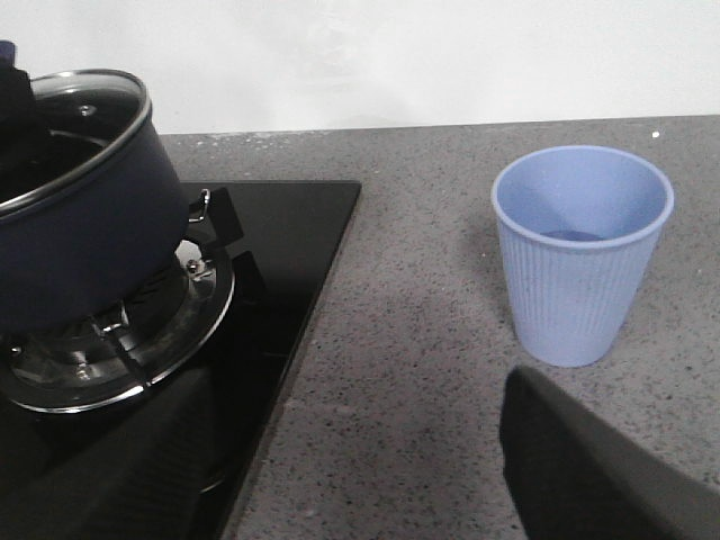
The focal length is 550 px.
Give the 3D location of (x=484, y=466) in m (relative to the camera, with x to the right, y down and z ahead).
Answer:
(0.067, 0.109, 0.291)

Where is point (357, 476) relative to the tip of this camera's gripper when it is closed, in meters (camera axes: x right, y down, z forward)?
(-0.003, 0.086, 0.182)

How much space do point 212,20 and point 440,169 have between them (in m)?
0.26

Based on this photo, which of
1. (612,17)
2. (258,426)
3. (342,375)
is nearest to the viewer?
(258,426)

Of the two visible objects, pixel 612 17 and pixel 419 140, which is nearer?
pixel 612 17

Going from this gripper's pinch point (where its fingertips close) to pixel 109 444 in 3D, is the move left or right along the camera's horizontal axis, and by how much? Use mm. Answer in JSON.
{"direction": "left", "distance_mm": 38}

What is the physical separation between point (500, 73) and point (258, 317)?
0.31 metres

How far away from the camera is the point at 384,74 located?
0.53 metres

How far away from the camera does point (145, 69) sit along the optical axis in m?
0.58

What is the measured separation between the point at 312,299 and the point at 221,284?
2.85 inches

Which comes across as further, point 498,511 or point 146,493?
point 498,511

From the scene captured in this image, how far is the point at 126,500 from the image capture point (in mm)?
70

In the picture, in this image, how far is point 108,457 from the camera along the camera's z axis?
0.257ft

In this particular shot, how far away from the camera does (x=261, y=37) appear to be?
528 mm

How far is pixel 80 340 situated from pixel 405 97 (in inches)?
14.16

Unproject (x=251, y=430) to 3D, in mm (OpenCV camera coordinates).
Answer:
(-61, 100, 322)

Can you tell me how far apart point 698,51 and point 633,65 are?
0.157ft

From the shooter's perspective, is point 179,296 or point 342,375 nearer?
point 342,375

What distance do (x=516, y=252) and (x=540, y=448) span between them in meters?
0.20

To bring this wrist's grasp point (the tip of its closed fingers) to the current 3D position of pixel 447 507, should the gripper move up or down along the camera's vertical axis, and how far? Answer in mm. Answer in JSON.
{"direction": "down", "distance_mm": 93}

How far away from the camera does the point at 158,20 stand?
537 millimetres

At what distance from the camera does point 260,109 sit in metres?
0.59

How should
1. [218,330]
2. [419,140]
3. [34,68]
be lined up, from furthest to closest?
[34,68], [419,140], [218,330]

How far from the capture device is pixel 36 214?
27.4cm

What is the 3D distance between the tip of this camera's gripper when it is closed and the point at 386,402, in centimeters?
22.0

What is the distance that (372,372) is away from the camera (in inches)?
13.61

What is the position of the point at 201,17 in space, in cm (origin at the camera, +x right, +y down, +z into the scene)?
(-14.6, -22.6, 52.6)
